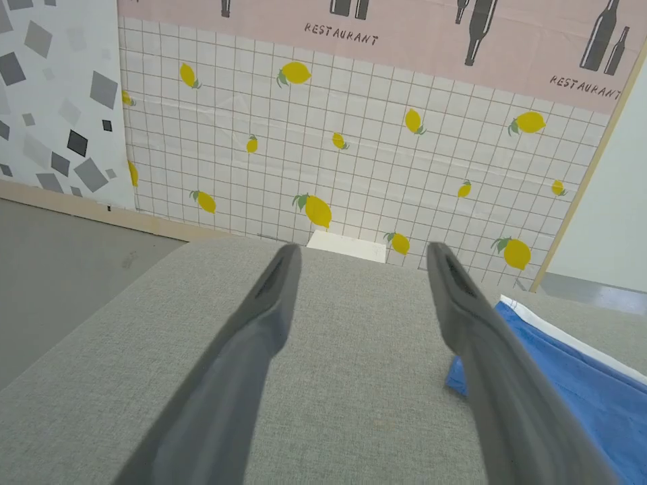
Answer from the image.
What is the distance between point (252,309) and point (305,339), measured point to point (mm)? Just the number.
231
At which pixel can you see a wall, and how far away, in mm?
(358,169), 878 mm
